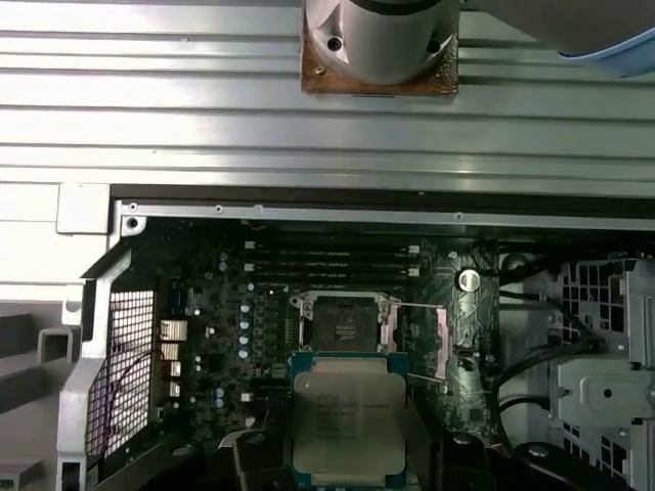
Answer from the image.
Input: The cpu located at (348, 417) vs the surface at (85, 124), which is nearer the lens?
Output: The cpu located at (348, 417)
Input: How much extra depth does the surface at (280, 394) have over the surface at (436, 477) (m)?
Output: ~0.047 m
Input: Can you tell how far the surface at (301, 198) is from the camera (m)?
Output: ~0.233 m
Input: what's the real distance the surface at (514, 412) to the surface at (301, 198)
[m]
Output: ~0.304 m
